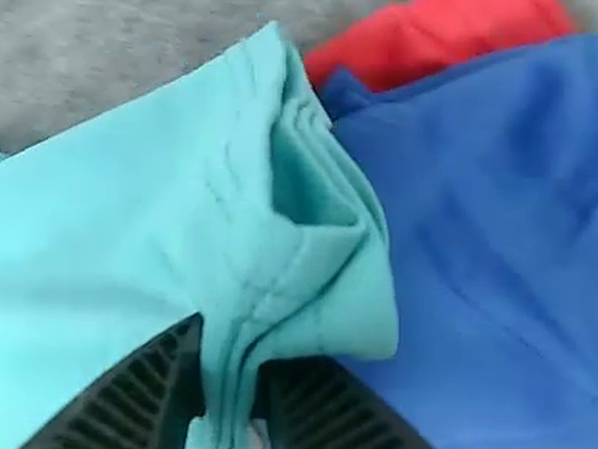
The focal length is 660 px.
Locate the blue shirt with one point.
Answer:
(542,266)

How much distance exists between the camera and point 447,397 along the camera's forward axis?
0.610ft

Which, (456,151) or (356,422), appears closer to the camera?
(356,422)

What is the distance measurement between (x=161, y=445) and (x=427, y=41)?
159mm

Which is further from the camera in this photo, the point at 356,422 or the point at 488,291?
the point at 488,291

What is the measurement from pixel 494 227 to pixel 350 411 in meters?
0.112

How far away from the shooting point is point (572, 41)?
0.197 meters

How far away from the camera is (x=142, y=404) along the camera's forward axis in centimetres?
10.3

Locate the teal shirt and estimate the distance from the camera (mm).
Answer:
(34,266), 184 mm

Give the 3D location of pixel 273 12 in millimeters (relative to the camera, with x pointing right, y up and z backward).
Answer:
(-9, 72, -227)

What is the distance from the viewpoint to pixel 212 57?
22.8 cm

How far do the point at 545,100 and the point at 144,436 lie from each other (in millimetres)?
155

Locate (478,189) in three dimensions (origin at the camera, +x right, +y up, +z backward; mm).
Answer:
(53, 10, -197)

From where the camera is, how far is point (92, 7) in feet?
0.759

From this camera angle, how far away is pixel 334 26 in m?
0.226

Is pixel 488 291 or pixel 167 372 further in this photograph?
pixel 488 291

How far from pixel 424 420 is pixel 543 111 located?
96mm

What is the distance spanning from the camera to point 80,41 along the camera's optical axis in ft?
0.758

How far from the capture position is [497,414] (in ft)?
0.613
